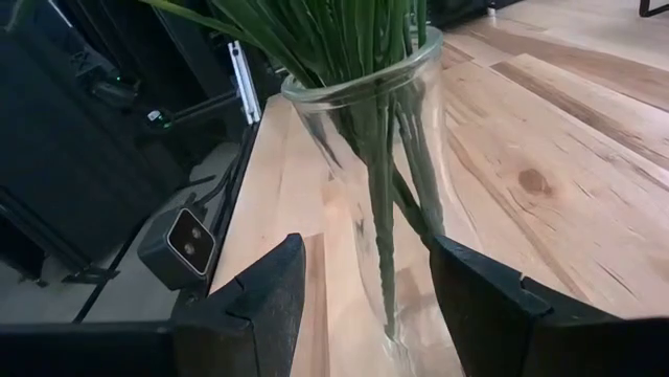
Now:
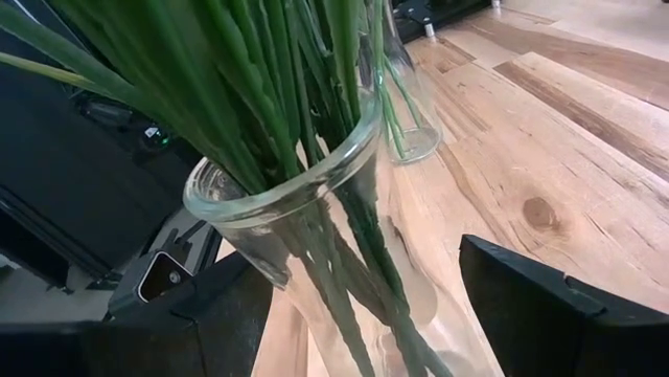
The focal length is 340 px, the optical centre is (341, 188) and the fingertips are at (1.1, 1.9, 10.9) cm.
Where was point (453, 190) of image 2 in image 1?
[456, 164]
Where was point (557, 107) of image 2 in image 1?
[548, 98]
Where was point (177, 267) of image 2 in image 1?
[197, 224]
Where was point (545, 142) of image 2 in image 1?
[537, 126]
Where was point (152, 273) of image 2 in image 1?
[177, 226]
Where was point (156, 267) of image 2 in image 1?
[180, 221]
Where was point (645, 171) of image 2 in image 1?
[622, 147]
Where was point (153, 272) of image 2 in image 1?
[178, 225]
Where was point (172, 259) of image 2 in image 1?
[194, 216]
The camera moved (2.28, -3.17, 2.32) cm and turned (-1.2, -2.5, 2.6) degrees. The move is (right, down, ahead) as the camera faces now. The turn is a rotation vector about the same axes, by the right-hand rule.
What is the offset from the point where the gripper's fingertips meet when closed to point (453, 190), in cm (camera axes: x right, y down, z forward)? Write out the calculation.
Same point in image 1: (456, 164)
Lens distortion: small
Corrected for the turn = (456, 164) rotated by (1.2, 2.5, -2.6) degrees = (472, 151)
Disparity in y = 151 - 190 = -39 px
Pixels from centre = 151 - 188 = -37 px
Depth = (focal length · move down - pixels from centre · move ahead) / disparity = (340 · (-3.17) - (-37) · 2.32) / (-39) = (-1077.8 - (-85.84)) / (-39) = -991.96 / (-39) = 25.4 cm
Right of the camera = (x - centre x) · depth / focal length = (453 - 341) · 25.4 / 340 = 8.4 cm
Down from the camera = (y - centre y) · depth / focal length = (190 - 188) · 25.4 / 340 = 0.1 cm
Offset = (right, down, depth) - fingertips = (8.4, 0.1, 25.4) - (1.1, 1.9, 10.9) = (7.3, -1.8, 14.5) cm
Is that point where the fingertips would close? no
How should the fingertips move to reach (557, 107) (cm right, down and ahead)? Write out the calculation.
Same point in image 1: (548, 98)
Lens distortion: small
Corrected for the turn = (548, 98) rotated by (1.2, 2.5, -2.6) degrees = (566, 78)
Disparity in y = 78 - 107 = -29 px
Pixels from centre = 78 - 188 = -110 px
Depth = (focal length · move down - pixels from centre · move ahead) / disparity = (340 · (-3.17) - (-110) · 2.32) / (-29) = (-1077.8 - (-255.2)) / (-29) = -822.6 / (-29) = 28.4 cm
Right of the camera ≈ 18.3 cm
Down from the camera ≈ -6.9 cm
Offset = (right, down, depth) - fingertips = (18.3, -6.9, 28.4) - (1.1, 1.9, 10.9) = (17.2, -8.8, 17.5) cm
Is that point where the fingertips would close? no
